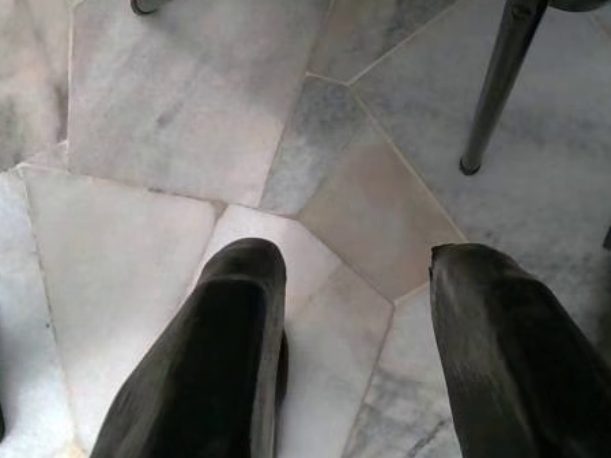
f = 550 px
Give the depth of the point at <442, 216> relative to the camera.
64.8 cm
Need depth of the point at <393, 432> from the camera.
64.4 cm
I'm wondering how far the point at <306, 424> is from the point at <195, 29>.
49.2 cm
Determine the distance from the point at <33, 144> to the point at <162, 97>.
16.2 cm
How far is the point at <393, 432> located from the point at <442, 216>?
26.5 cm
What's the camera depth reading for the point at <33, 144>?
64.8 cm
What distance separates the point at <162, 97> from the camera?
65.1 cm
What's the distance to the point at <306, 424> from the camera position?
64.6 cm
